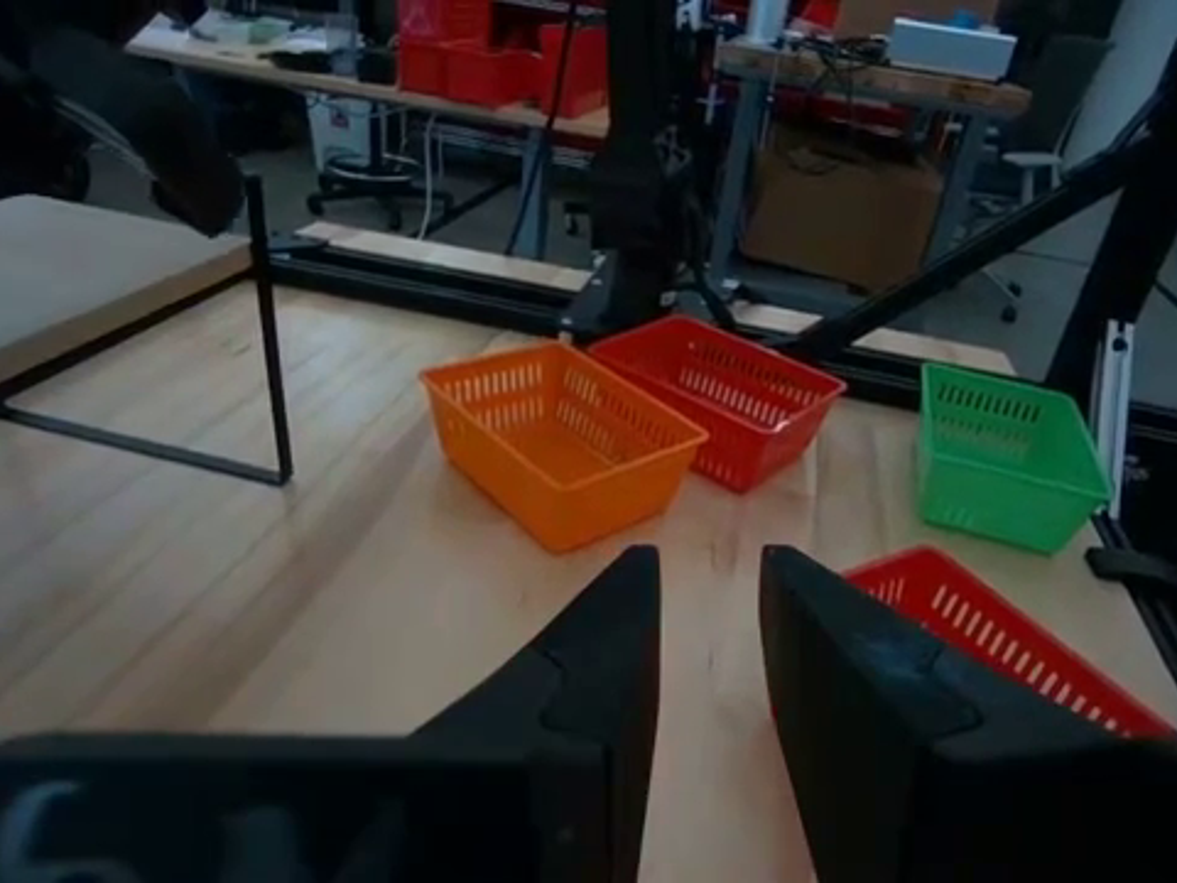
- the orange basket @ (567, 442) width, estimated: 17.4 centimeters
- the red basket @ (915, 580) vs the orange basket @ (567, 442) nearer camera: The red basket
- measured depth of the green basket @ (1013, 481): 51.0 centimeters
